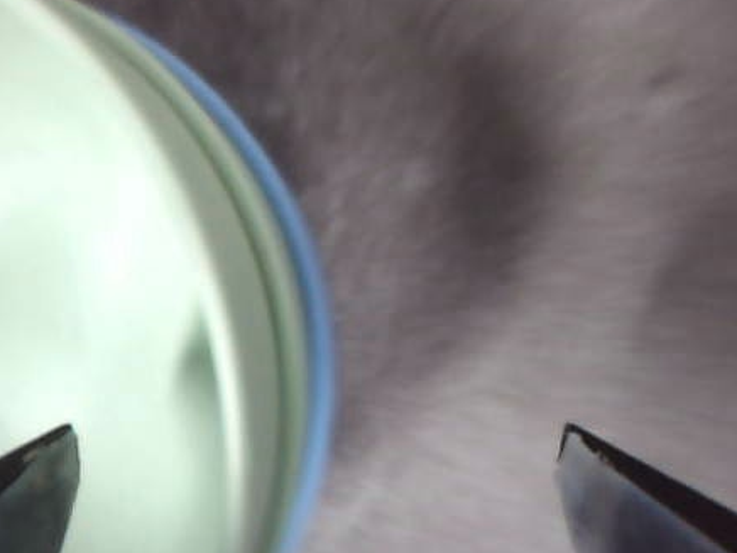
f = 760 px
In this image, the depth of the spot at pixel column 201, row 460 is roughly 7 inches.
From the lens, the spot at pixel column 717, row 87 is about 7 inches away.
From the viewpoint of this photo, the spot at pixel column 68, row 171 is 7 inches away.
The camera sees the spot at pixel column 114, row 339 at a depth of 7 inches.
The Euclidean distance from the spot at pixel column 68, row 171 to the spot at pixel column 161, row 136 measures 3 inches.
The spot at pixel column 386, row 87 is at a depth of 7 inches.
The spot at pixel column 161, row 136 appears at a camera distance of 4 inches.
